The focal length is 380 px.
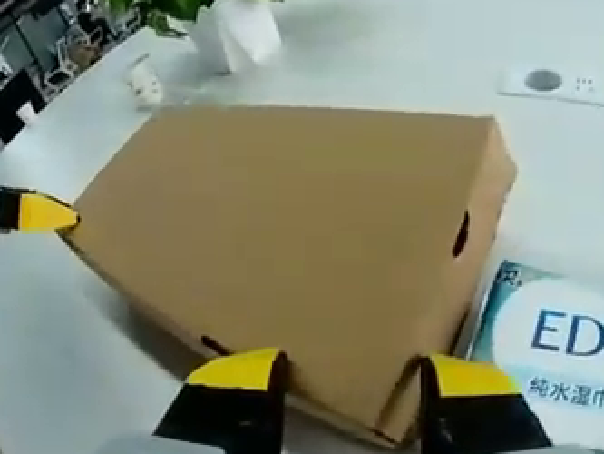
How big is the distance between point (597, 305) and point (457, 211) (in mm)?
72

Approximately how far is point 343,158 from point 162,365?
0.667 ft

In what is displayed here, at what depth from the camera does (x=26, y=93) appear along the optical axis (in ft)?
6.23

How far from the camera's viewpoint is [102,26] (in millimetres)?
4597

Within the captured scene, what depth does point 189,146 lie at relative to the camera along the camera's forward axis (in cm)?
23.9

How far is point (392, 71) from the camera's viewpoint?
41.0 cm

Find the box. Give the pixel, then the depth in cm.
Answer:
(298,226), 15.8 cm

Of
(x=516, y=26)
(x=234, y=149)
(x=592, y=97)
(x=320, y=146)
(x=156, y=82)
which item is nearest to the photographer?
(x=320, y=146)

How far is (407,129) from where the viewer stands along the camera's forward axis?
0.549 ft

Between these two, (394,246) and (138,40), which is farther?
(138,40)

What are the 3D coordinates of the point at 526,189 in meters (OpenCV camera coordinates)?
(0.161, -0.023, 0.240)

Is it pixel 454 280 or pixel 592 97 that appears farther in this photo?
pixel 592 97

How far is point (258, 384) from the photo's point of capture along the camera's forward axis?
9.6 cm

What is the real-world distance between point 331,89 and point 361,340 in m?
0.37

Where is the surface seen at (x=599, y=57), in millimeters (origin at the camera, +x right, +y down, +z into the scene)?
(327, -180, 296)

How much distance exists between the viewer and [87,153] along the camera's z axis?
1.997 ft

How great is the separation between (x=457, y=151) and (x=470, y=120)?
0.02 metres

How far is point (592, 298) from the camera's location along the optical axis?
12.0 centimetres
